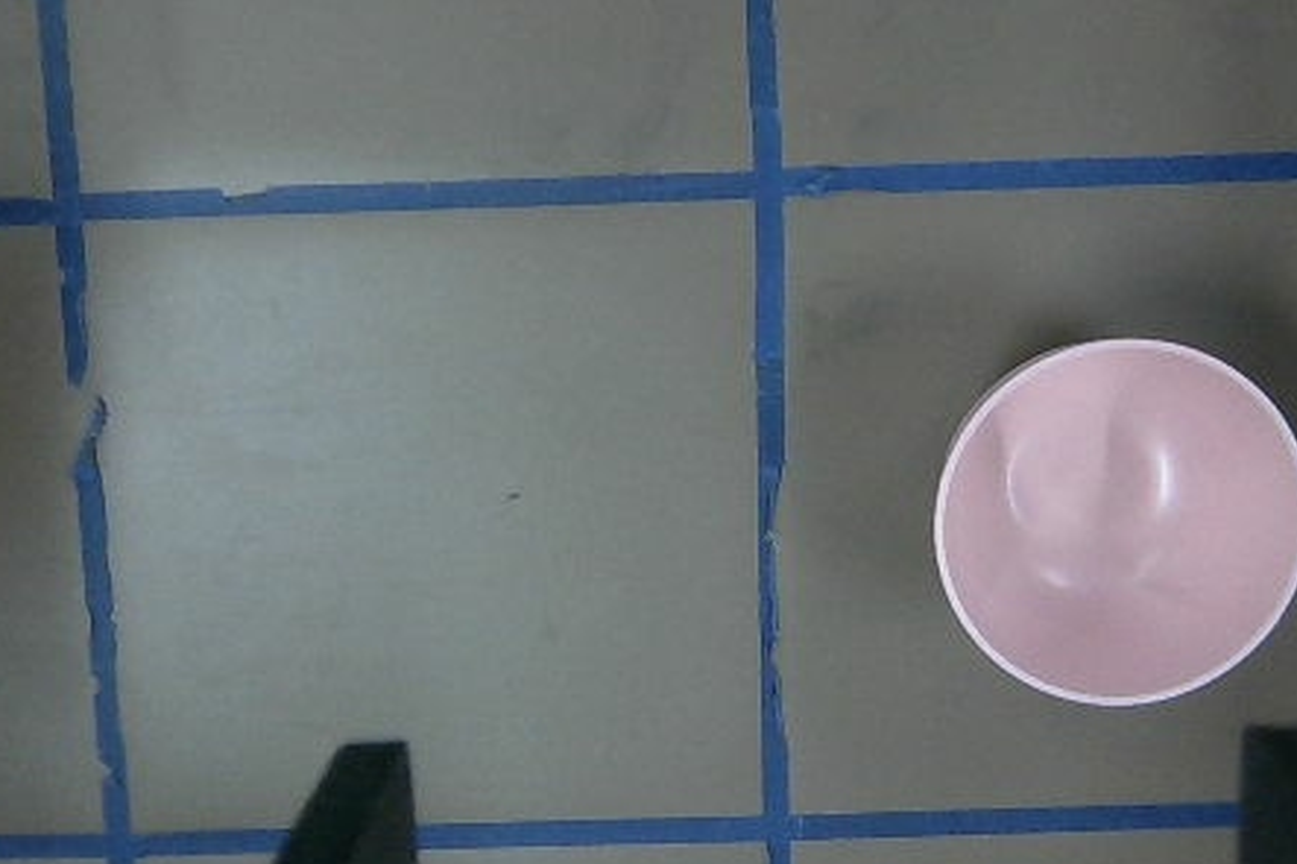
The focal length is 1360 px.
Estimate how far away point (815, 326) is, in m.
0.481
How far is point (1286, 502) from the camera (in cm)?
44.9
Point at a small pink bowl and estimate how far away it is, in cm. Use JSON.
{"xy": [1125, 490], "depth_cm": 48.4}
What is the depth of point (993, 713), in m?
0.502
